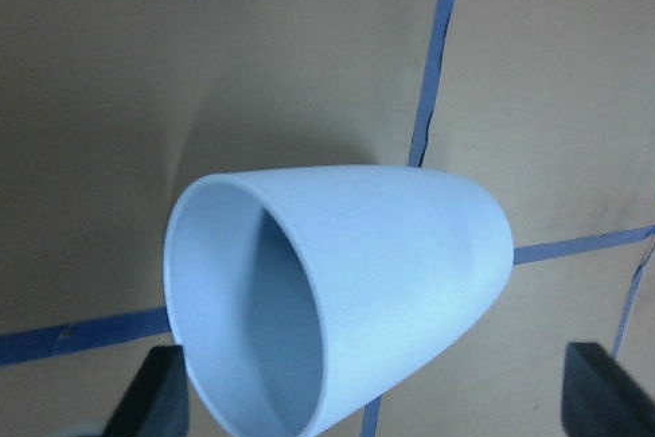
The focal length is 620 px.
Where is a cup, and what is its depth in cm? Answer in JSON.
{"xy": [319, 281], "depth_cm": 14.9}
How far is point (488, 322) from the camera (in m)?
0.336
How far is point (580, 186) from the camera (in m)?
0.360
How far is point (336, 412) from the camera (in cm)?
16.5
